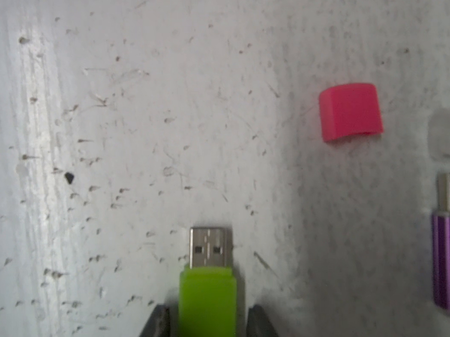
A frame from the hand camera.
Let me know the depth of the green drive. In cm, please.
around 9.0 cm
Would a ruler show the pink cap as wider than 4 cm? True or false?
false
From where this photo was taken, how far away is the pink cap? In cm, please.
around 9.8 cm
